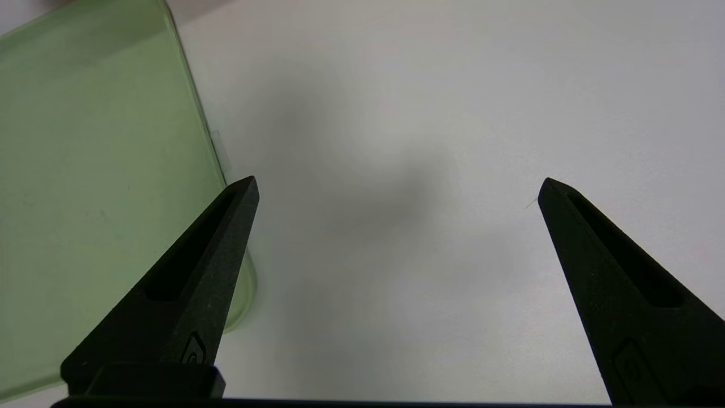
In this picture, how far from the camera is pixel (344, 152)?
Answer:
Somewhere near 257 millimetres.
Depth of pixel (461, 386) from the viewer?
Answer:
244 millimetres or so.
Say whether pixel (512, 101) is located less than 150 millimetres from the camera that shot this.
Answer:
Nope.
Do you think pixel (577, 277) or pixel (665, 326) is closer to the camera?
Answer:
Going with pixel (665, 326).
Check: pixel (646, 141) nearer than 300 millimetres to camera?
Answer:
Yep.
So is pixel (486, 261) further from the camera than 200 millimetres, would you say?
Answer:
Yep.
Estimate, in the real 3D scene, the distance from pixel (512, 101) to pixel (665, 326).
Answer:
Around 199 millimetres, point to point.
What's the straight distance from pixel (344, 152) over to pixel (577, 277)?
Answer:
Around 186 millimetres.
